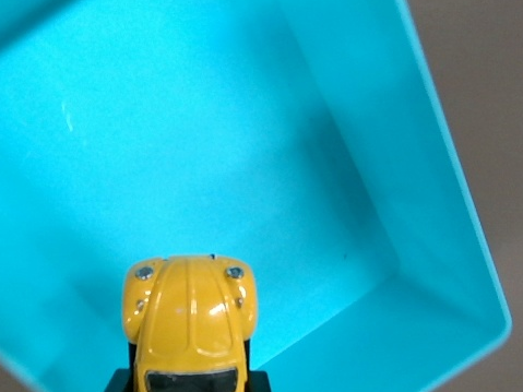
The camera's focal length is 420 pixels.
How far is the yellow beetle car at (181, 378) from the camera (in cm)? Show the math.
Physical span ≈ 3.6 cm
Edge pixels: (134, 378), (247, 378)
Span in pixels = 247 − 134 = 113 px
Depth = focal length × physical span / span in pixels = 420 × 3.6 / 113 = 13.4 cm
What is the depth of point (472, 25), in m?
0.303
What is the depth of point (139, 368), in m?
0.135
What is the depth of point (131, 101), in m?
0.267
